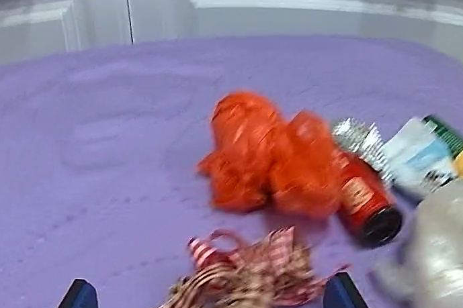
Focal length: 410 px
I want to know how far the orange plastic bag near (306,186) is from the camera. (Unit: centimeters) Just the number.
17.0

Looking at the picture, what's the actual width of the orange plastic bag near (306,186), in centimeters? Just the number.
2.9

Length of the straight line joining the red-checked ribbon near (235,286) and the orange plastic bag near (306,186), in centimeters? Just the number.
5.4

